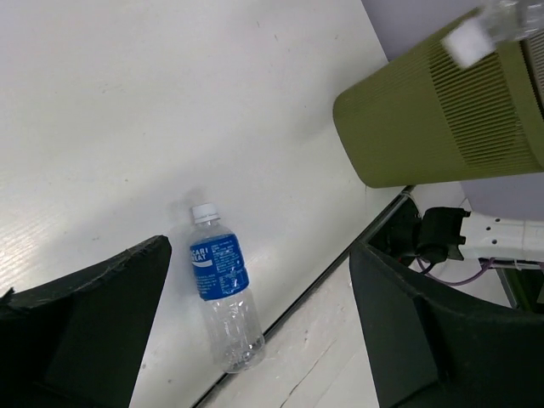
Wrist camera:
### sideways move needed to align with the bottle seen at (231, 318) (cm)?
Maybe 4.9 cm left.

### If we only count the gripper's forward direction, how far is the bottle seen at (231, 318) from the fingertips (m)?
Roughly 0.086 m.

